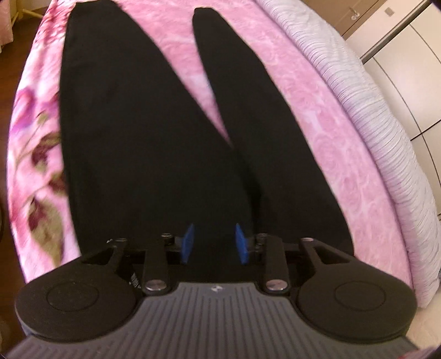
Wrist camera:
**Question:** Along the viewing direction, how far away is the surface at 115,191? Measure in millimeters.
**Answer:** 207mm

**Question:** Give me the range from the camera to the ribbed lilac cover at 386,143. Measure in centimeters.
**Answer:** 56.6cm

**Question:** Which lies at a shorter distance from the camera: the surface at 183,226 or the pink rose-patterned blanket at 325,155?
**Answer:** the surface at 183,226

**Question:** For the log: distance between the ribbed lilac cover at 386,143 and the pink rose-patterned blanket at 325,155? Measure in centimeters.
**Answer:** 38.6cm

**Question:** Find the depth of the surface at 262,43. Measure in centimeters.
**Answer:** 57.6cm

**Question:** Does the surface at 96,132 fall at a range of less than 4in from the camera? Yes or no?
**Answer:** no

